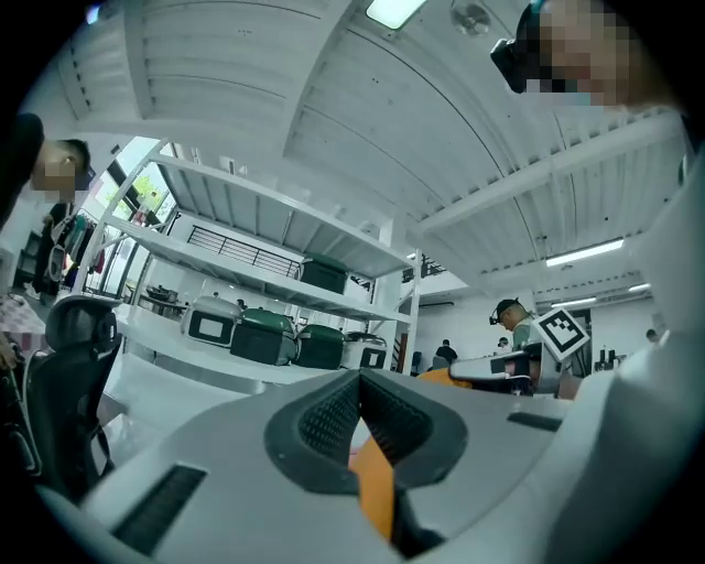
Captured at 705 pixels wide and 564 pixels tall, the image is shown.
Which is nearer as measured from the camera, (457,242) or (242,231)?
(242,231)

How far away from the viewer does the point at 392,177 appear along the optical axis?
5.287 ft

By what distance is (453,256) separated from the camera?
2534 mm

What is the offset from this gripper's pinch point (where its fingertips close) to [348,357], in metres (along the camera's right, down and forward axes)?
(-0.053, 0.417, 0.918)

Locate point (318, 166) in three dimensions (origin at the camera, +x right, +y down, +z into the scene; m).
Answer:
(-0.392, -1.267, 1.540)

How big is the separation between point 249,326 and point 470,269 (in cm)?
347.3

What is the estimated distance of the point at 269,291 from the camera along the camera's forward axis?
1.143 m

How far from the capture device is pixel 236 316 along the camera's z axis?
78.6 cm

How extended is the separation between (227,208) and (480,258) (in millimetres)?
3455

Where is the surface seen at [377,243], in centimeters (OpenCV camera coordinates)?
(14.1, -26.7, 105.6)

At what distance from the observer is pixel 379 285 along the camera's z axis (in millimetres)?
1674

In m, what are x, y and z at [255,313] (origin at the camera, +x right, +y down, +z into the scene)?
(-0.513, 0.145, 0.768)

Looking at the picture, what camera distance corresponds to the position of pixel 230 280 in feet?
3.467

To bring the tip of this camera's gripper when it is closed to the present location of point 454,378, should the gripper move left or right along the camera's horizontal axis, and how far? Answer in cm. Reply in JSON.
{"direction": "right", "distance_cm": 12.8}

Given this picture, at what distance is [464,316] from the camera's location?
12.421 feet

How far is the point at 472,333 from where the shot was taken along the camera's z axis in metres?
3.503

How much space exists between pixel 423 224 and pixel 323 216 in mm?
1639

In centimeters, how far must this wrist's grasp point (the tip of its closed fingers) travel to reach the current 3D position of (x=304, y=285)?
70.9

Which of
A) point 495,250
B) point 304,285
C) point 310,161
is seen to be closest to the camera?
point 304,285

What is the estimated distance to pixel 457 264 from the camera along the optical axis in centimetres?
257.6

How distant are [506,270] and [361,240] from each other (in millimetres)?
3196

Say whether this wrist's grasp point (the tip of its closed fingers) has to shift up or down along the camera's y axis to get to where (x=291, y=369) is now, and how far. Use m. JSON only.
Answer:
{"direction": "down", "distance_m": 0.368}

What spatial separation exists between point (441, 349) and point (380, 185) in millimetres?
3706

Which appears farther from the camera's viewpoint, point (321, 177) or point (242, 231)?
point (321, 177)

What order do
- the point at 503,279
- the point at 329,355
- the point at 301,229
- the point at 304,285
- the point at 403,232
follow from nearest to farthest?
the point at 304,285
the point at 329,355
the point at 301,229
the point at 403,232
the point at 503,279

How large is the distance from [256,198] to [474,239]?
2.710 metres

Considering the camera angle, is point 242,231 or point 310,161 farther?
point 310,161
